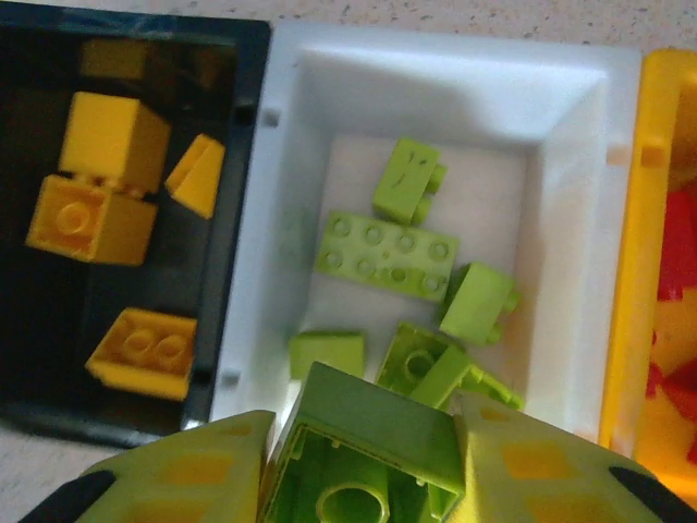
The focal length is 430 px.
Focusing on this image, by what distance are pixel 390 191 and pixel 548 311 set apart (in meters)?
0.078

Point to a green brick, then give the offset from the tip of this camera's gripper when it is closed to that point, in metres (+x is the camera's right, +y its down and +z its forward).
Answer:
(365, 441), offset (0.001, -0.005, -0.022)

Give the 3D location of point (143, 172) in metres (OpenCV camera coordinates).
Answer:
(-0.103, -0.046, 0.211)

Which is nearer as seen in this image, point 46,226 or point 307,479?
point 307,479

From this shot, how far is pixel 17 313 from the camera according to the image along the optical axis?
0.190m

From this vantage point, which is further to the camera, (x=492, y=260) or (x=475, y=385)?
(x=492, y=260)

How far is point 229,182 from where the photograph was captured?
144 mm

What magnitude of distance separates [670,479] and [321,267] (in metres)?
0.186

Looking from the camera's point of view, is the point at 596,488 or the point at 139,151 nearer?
the point at 596,488

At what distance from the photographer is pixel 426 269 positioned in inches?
7.84

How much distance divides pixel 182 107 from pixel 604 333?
0.206 meters

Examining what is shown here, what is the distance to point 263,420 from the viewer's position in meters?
0.080

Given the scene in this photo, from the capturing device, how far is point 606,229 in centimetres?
13.0

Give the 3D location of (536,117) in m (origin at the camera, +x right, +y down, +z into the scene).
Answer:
(0.073, -0.058, 0.166)

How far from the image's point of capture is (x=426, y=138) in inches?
8.00

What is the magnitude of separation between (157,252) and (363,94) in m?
0.136

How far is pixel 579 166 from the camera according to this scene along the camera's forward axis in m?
0.144

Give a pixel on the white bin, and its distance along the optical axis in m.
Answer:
(566, 98), 0.149 m

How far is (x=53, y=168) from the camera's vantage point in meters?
0.197
